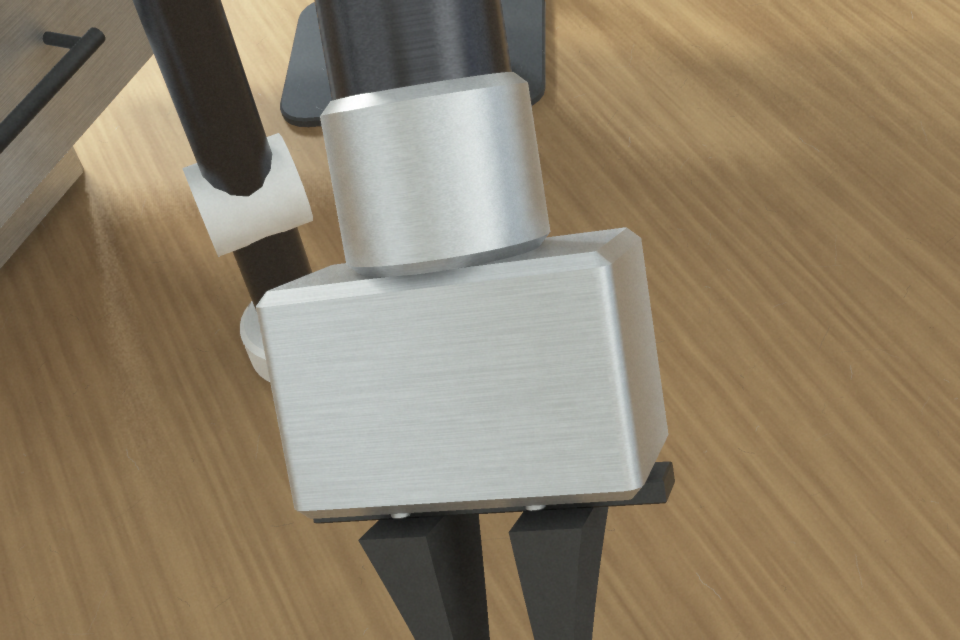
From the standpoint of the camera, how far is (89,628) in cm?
73.7

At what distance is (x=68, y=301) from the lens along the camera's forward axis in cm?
92.1

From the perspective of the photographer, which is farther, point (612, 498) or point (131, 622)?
point (131, 622)

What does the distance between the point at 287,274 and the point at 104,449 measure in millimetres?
178

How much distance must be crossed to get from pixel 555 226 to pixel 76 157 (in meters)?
0.40

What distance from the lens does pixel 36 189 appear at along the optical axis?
957 millimetres

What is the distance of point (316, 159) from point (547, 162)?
7.32 inches

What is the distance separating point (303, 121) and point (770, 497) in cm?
49.6

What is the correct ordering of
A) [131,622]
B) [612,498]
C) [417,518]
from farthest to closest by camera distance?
[131,622]
[417,518]
[612,498]

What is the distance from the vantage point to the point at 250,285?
78.9cm

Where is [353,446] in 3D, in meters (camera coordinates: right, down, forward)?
(-0.030, 0.030, 0.295)

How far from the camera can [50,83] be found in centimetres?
70.3

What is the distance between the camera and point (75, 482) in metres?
0.81

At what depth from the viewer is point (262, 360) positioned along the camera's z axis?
0.82 meters

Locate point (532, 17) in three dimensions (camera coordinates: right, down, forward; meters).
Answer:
(0.045, -0.258, 1.061)

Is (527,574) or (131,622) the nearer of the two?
(527,574)

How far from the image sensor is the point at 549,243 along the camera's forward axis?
0.30 metres

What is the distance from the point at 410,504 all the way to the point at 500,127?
91 millimetres

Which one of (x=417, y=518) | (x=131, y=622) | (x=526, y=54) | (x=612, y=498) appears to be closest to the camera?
(x=612, y=498)

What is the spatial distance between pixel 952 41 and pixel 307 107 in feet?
1.71

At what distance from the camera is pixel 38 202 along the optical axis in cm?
96.2

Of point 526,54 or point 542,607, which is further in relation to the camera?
point 526,54

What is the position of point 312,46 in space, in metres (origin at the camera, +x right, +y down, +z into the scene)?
(-0.145, -0.236, 1.074)
